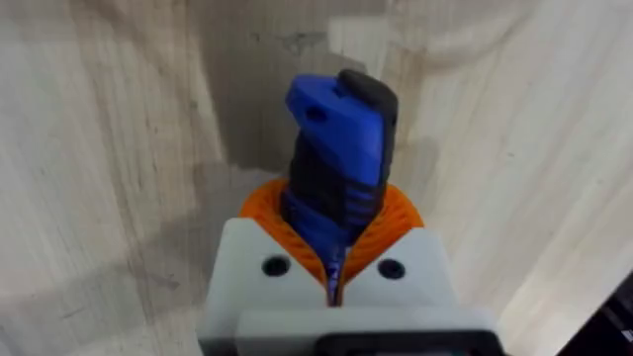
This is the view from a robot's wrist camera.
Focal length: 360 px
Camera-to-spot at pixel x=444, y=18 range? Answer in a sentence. The spot at pixel x=444, y=18 sits 0.178 meters from the camera.
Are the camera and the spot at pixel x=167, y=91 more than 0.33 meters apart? Nope
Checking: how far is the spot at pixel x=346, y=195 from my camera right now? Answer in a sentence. The image puts the spot at pixel x=346, y=195 at a depth of 0.155 meters.
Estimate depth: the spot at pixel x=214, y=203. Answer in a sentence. The spot at pixel x=214, y=203 sits 0.213 meters from the camera.
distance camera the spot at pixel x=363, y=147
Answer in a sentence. The depth of the spot at pixel x=363, y=147 is 0.144 meters.
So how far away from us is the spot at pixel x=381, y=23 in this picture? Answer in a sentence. Looking through the camera, the spot at pixel x=381, y=23 is about 0.173 meters away.
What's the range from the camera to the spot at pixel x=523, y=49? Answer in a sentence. Measured from the camera, the spot at pixel x=523, y=49 is 0.198 meters away.
